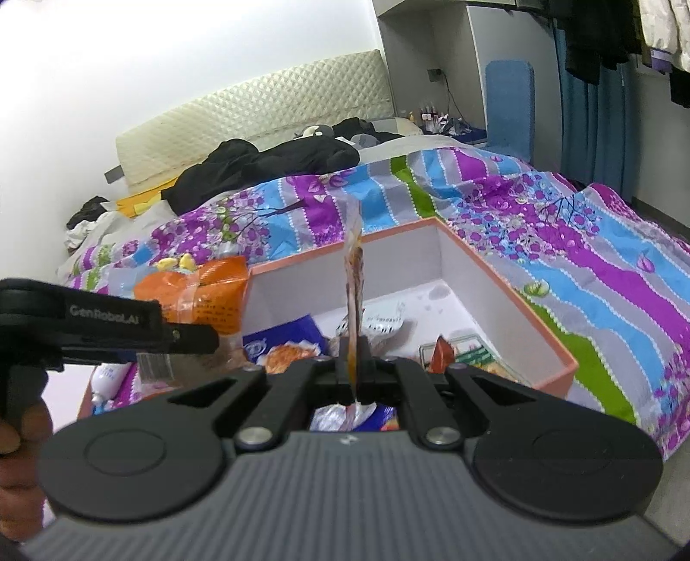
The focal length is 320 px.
- depth of the spot at pixel (528,396): 66 millimeters
- the spot at pixel (561,87) camera range: 1636 millimeters
- the spot at pixel (246,138) ↔ the spot at pixel (561,87) distance: 2211 millimeters
- how much farther the spot at pixel (246,138) is than the spot at pixel (513,189): 1115 millimeters
- Euclidean the spot at pixel (356,508)–the spot at pixel (514,449): 31 millimeters
